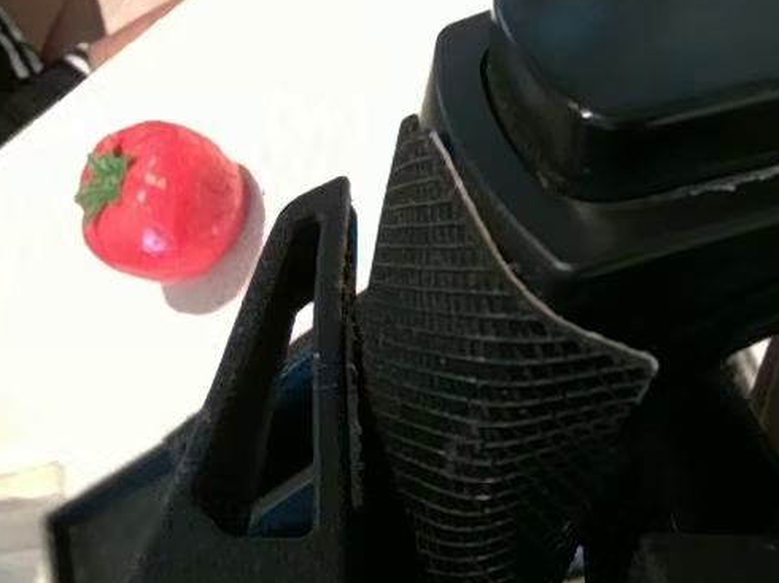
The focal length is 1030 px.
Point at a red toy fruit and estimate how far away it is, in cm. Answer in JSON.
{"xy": [161, 197], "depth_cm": 45.9}
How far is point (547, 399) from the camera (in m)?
0.087
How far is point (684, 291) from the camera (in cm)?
8.0
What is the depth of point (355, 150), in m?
0.454
